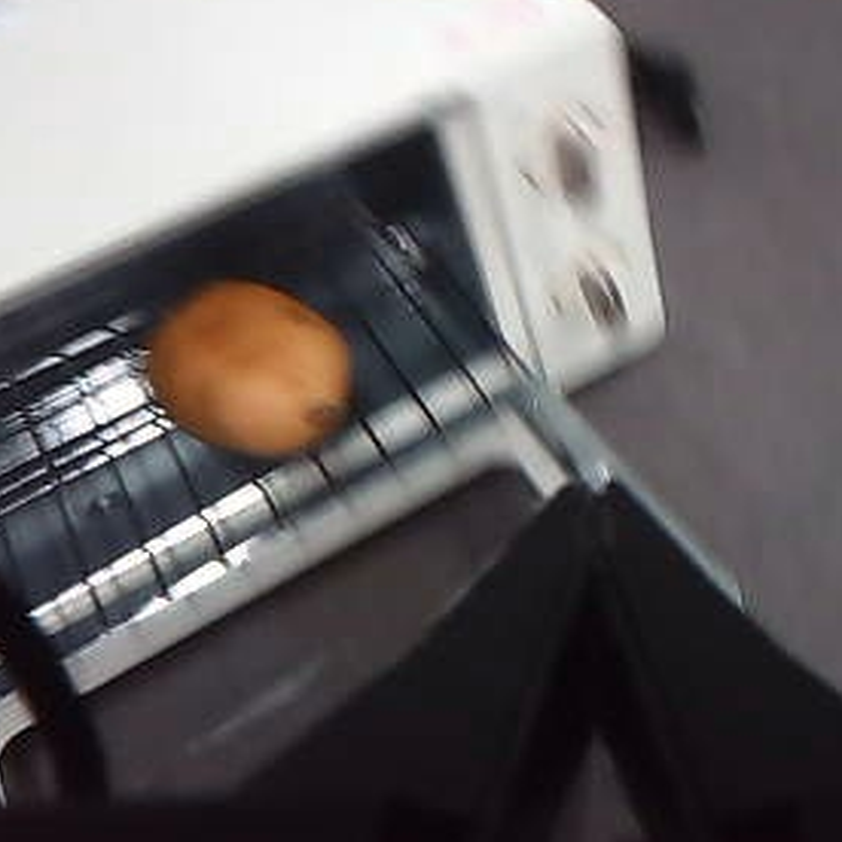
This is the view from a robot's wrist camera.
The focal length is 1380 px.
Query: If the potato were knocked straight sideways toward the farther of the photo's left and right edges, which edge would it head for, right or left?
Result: right
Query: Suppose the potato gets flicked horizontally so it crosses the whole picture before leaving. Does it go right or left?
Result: right
